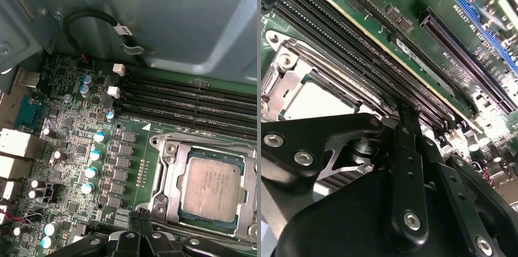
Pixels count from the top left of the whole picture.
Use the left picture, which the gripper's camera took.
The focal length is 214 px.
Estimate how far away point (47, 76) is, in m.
0.191
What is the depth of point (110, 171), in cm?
17.3
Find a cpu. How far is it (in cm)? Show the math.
Position in the image: (213, 188)
Endpoints: (206, 218), (215, 159)
Size in the image = sqrt((215 - 206)^2 + (218 - 159)^2) = 60 px
Physical size: about 4.3 cm
Distance from the camera = focal length * physical size / size in the image = 214 * 4.3 / 60 = 15.3 cm
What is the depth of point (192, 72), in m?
0.184
